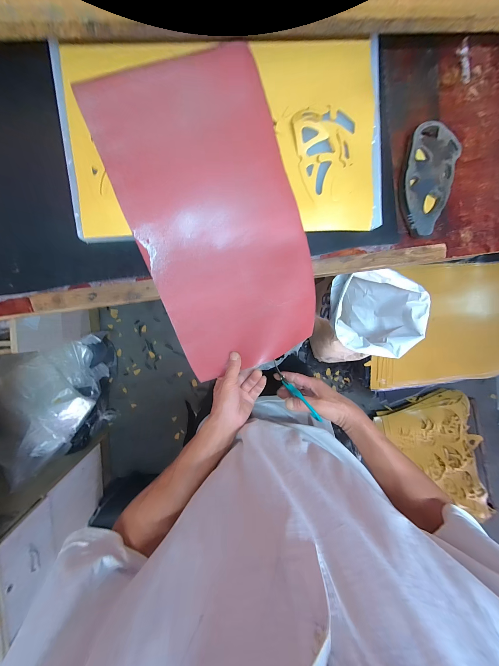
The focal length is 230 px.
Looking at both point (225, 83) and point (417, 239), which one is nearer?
point (225, 83)

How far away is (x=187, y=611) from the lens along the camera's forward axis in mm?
180

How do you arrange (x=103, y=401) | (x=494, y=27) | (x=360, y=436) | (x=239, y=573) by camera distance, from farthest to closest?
1. (x=103, y=401)
2. (x=494, y=27)
3. (x=360, y=436)
4. (x=239, y=573)

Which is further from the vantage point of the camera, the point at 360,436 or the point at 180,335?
the point at 180,335

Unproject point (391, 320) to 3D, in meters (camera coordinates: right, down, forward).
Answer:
(0.640, -0.058, 1.032)

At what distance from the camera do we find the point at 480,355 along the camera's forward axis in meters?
1.285

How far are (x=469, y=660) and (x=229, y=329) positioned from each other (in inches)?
17.10

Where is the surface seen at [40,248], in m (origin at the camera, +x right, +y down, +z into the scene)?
(-0.384, -0.156, 0.421)

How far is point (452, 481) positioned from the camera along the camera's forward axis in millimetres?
1440

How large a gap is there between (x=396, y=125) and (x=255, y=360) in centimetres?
60.7

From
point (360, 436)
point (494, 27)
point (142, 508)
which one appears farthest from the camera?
point (494, 27)

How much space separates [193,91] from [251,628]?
707mm

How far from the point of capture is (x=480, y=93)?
1.738 ft

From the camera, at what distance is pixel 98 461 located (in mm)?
1149

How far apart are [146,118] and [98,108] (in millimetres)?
79

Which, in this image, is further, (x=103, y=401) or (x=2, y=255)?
(x=103, y=401)

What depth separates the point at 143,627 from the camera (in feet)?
0.600

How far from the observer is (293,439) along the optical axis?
0.400 m

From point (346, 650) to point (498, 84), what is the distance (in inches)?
39.89

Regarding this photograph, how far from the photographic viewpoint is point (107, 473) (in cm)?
130.7

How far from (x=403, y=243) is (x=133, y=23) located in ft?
2.072

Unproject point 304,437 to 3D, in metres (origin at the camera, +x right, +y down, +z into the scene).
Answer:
(0.099, 0.188, 0.415)

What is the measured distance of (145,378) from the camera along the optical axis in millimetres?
1363
